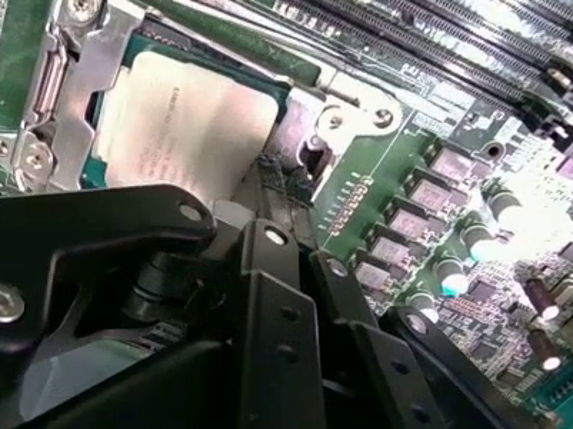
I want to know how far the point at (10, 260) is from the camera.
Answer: Roughly 2.9 inches from the viewpoint.
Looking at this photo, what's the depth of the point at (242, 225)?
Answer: Its depth is about 5.0 inches.
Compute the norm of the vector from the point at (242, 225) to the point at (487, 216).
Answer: 3.2 inches or so.
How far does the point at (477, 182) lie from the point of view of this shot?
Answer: The depth is 6.5 inches.
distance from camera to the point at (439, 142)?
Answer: Depth: 6.2 inches.
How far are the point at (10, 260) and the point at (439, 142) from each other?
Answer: approx 4.6 inches
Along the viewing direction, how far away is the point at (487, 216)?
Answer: Around 6.7 inches.
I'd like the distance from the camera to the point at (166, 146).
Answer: Maybe 5.9 inches.
